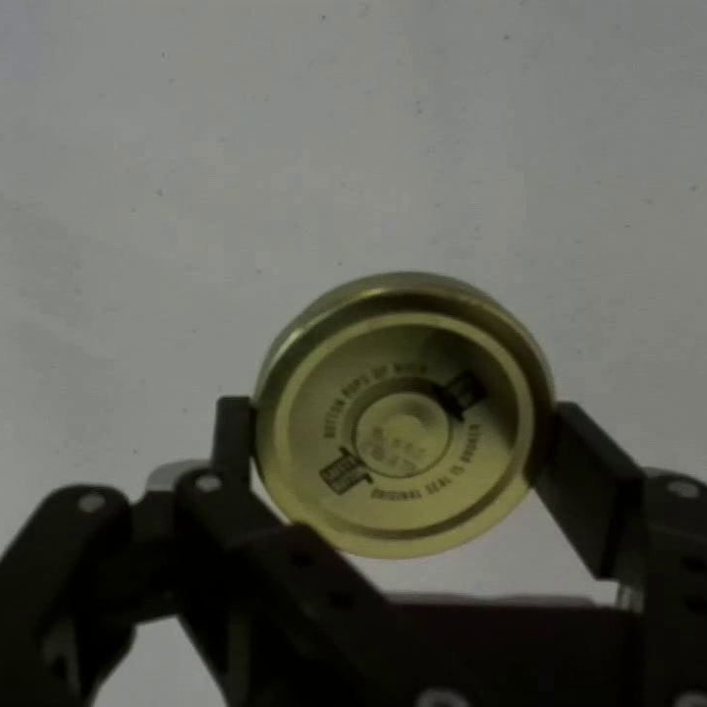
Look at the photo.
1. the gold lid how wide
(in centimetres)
Looks like 6.2 centimetres.
